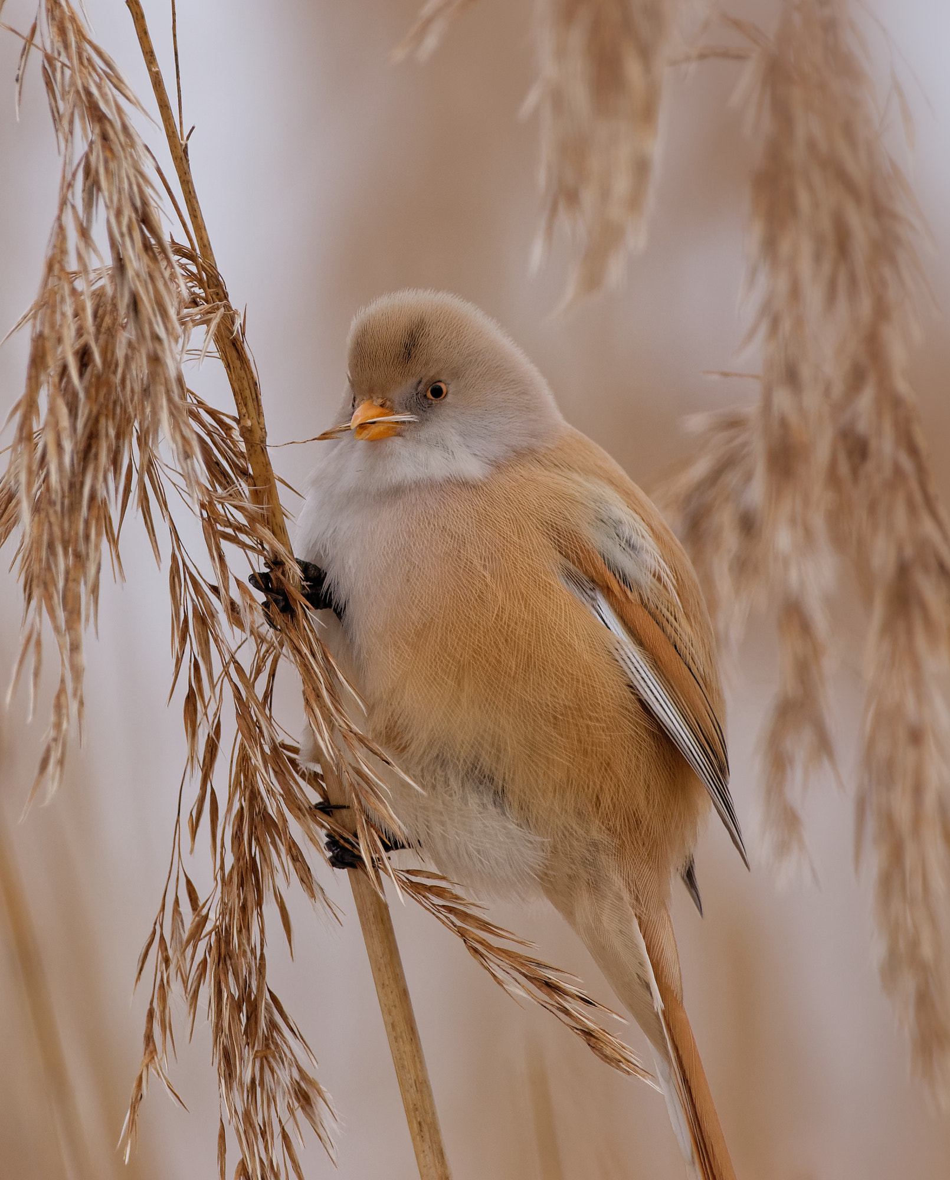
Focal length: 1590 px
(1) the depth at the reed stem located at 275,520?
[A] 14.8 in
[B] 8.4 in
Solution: [B] 8.4 in
